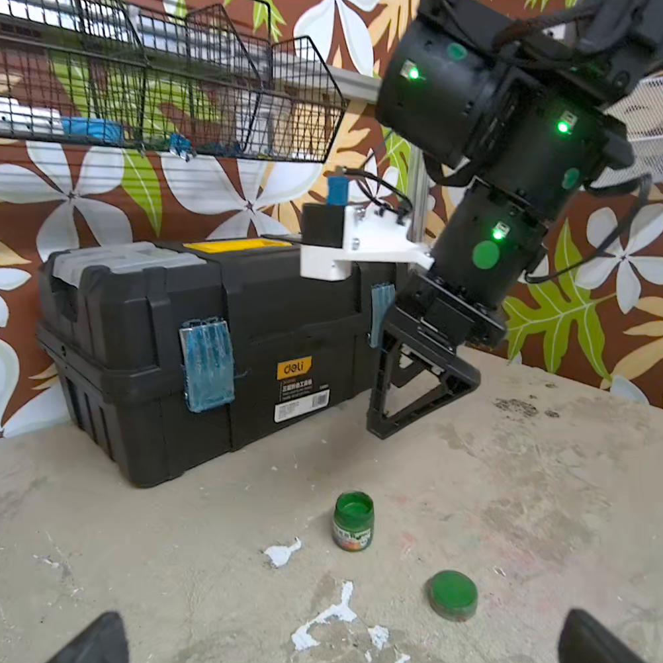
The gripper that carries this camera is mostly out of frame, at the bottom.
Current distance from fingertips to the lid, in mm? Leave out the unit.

245

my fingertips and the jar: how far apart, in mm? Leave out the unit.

257

